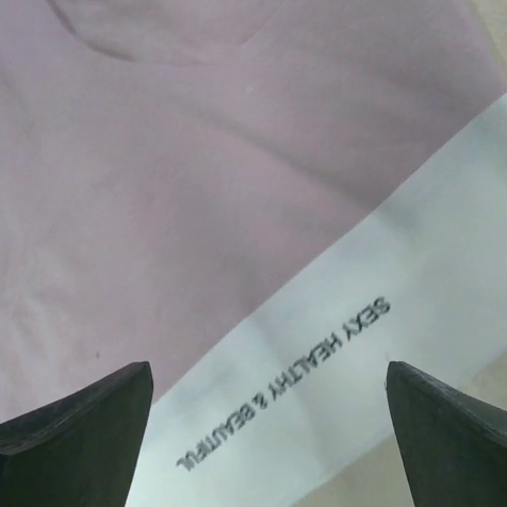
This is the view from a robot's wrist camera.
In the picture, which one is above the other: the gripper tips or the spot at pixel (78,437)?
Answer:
The gripper tips appear above the spot at pixel (78,437) in the picture.
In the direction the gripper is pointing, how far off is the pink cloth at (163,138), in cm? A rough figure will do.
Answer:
Approximately 11 centimetres.
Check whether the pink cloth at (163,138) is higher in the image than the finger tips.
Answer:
Yes.
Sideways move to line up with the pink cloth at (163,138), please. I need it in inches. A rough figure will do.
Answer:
Maybe 2 inches to the left.
